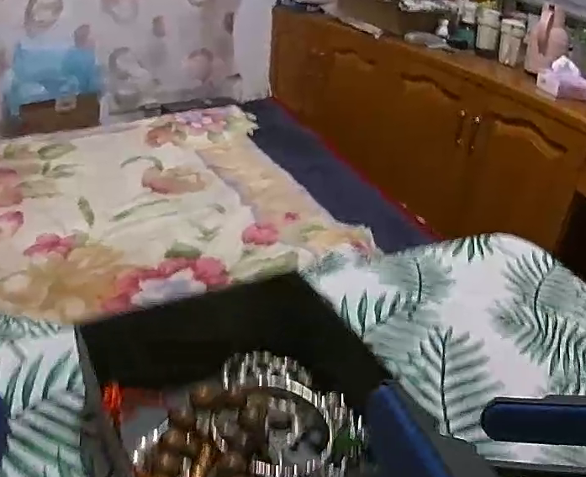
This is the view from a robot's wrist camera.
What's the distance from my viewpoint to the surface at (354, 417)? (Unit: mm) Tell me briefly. Depth: 252 mm.
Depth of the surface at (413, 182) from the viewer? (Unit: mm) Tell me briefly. 1711 mm or so.
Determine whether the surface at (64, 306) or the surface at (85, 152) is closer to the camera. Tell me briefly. The surface at (64, 306), it seems.
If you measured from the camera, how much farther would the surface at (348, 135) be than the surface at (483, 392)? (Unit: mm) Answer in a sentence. The surface at (348, 135) is farther by 1642 mm.
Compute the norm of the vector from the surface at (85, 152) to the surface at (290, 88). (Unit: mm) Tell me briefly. About 1237 mm, straight-line.
